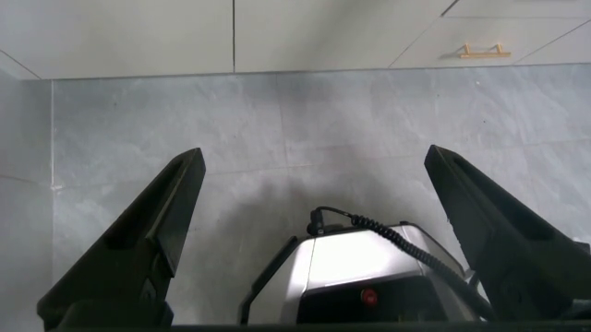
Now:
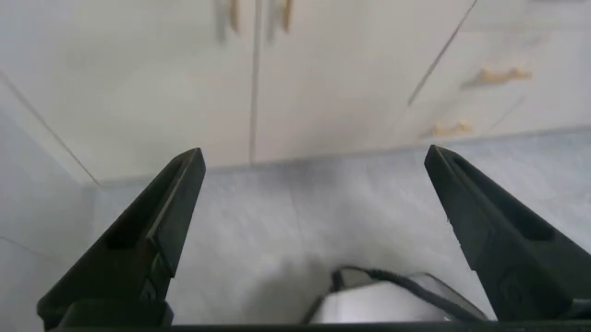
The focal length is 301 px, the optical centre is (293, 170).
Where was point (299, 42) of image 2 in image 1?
out of view
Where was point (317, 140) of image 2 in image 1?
[317, 49]
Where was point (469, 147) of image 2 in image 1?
[496, 73]
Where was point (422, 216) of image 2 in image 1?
[421, 148]
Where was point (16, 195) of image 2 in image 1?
out of view
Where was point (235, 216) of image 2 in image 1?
[215, 129]
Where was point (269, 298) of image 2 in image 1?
[245, 220]
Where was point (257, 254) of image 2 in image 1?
[236, 173]
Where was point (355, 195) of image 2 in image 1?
[353, 117]
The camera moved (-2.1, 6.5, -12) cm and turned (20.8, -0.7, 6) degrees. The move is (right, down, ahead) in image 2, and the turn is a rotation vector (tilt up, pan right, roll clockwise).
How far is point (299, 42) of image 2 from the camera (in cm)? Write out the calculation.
In image 1: out of view, so can't triangulate
Depth ≈ 56.2 cm
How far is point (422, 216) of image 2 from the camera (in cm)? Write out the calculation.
In image 1: (421, 148)
Lens distortion: small
Corrected for the turn = (421, 148) rotated by (-20.8, 0.7, -6) degrees = (432, 245)
Disparity in y = 245 − 216 = 29 px
Pixels from centre = 245 − 170 = 75 px
Depth = (focal length × move down − pixels from centre × move ahead) / disparity = (301 × 6.5 − 75 × (-12)) / 29 = (1956.5 − (-900)) / 29 = 2856.5 / 29 = 98.5 cm
